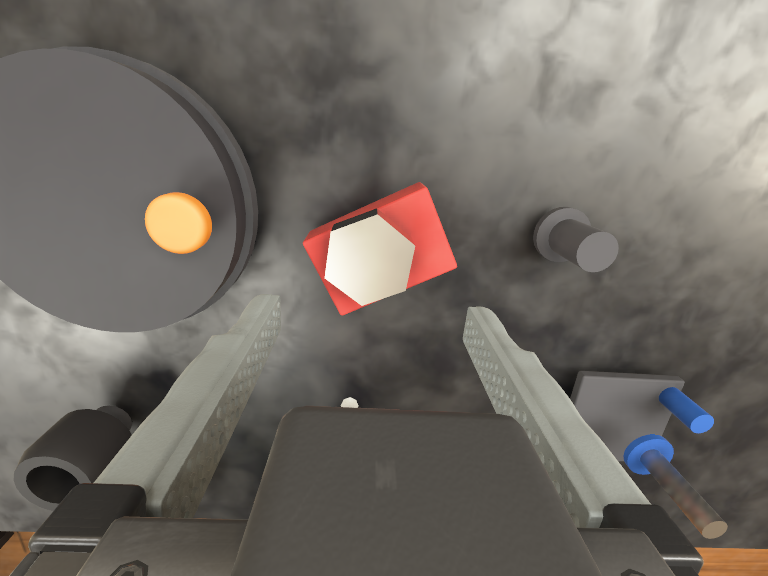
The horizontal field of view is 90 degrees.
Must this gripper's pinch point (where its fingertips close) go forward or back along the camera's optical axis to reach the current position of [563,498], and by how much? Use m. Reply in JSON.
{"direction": "back", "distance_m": 0.085}

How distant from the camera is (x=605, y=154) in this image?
0.27 meters

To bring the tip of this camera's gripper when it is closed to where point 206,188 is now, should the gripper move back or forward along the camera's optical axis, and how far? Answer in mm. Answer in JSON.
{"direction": "forward", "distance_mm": 65}

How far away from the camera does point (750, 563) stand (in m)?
1.60

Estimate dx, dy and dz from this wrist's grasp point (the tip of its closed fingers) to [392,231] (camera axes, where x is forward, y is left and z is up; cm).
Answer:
(6.3, -0.9, 4.7)

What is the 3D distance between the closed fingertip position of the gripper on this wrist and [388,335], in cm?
15.5

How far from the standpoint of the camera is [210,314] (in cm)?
30.8

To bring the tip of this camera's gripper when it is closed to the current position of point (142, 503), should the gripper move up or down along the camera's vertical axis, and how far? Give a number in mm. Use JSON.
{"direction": "down", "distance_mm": 25}

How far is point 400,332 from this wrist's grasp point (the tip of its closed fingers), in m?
0.15

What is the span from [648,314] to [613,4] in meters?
0.23

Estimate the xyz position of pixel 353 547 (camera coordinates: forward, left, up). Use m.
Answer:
(0.032, 0.003, -0.022)

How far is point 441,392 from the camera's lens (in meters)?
0.34

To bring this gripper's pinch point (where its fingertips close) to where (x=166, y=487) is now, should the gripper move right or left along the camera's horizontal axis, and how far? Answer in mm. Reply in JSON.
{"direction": "left", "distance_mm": 37}

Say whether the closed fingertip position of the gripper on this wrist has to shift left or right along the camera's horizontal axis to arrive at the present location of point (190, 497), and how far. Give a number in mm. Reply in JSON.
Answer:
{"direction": "left", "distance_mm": 37}

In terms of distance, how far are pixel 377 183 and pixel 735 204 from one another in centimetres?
27.2

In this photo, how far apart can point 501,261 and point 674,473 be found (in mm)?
195

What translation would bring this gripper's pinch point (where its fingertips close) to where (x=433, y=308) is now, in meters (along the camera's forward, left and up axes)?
(0.145, -0.045, -0.004)

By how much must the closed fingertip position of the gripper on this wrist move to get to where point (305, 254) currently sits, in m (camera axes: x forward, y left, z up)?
(0.125, 0.056, 0.039)

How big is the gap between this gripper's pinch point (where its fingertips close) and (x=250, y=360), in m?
0.06

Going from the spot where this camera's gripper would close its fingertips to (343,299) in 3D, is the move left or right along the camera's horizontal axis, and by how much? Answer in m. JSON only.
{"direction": "left", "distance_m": 0.024}
